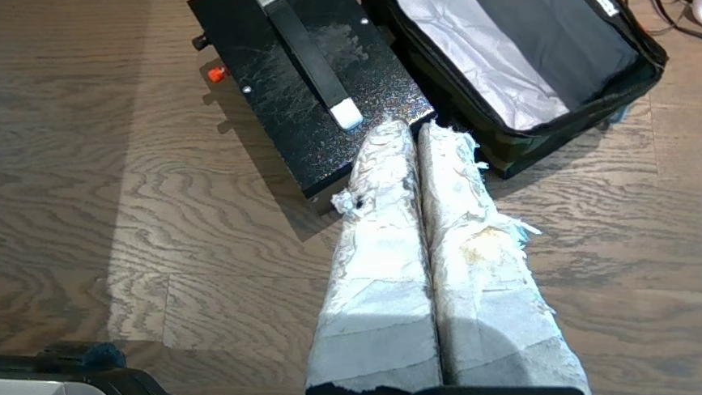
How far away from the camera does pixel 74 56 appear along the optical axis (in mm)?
736

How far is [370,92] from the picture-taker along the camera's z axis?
0.550 meters

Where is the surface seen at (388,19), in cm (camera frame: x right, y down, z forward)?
(4.2, -20.7, 59.5)

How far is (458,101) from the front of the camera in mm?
565

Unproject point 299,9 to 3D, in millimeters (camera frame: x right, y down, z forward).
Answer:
(-59, -210, 573)

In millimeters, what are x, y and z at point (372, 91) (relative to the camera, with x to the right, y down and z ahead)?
(21, -113, 551)

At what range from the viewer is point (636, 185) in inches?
26.22

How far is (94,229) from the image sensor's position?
0.689 meters

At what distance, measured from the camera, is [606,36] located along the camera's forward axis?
1.882 feet

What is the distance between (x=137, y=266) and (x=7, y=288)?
0.548ft

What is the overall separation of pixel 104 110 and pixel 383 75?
1.341 feet

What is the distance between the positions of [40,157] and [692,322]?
0.874 m

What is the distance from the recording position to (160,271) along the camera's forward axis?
0.674 m

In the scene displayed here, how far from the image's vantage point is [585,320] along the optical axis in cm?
64.2

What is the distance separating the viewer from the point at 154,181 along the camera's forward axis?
0.696 meters

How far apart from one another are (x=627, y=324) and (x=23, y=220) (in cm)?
78.4

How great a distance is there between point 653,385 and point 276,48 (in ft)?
1.969

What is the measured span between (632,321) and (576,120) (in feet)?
0.948
